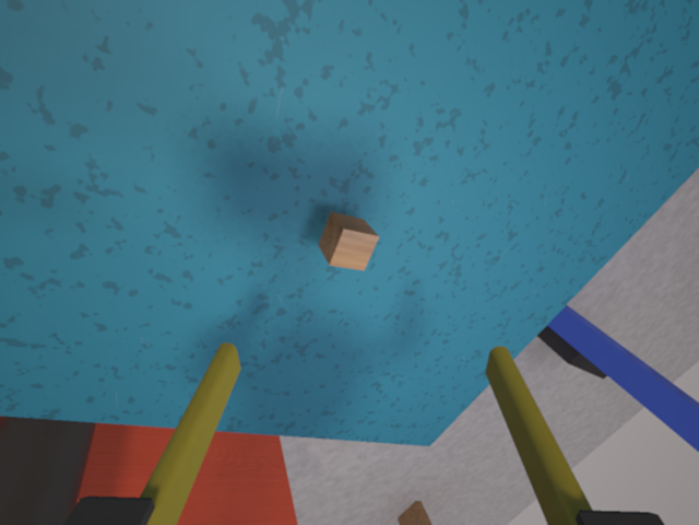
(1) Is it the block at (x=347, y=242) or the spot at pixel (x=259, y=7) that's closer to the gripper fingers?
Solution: the block at (x=347, y=242)
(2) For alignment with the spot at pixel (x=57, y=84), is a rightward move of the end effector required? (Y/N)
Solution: N
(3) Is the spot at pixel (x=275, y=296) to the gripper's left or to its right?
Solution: left
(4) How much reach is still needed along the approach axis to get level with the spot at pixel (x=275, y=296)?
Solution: 9.9 centimeters
